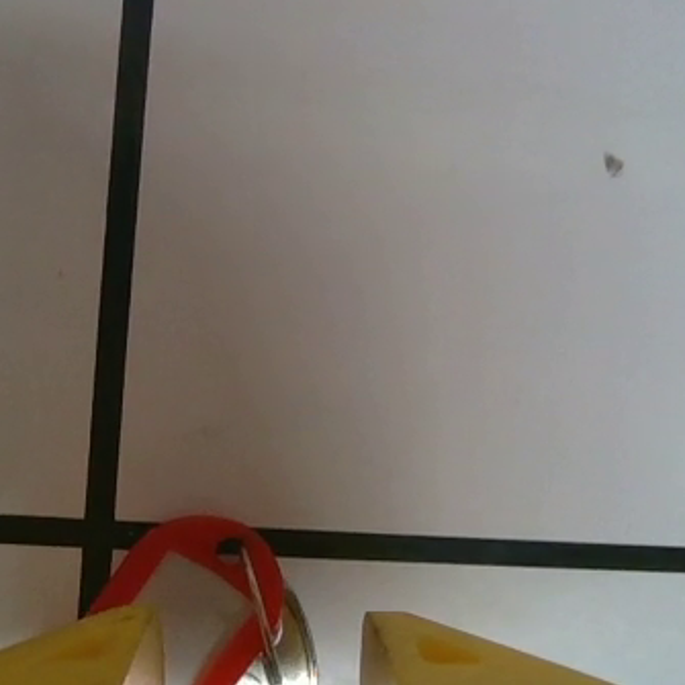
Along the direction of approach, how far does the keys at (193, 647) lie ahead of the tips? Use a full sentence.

The approach-axis offset between the TCP and the keys at (193, 647) is 1.3 centimetres.

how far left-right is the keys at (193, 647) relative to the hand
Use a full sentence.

Centering the tool tip on the keys at (193, 647) calls for a sideways translation of 0.9 centimetres to the left.

